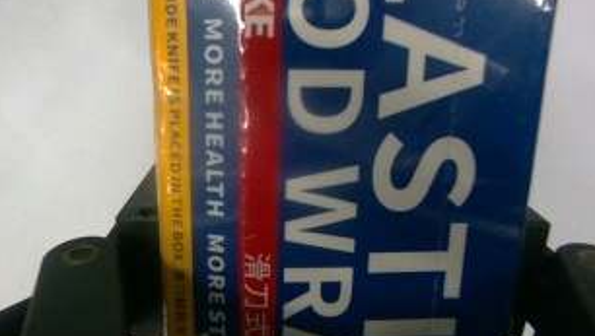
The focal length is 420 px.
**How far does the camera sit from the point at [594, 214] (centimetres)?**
Estimated at 22.4 centimetres.

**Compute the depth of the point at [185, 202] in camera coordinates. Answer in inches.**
Estimated at 2.2 inches.

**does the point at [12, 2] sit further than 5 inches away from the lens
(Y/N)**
Y

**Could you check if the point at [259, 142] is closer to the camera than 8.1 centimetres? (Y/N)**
Y

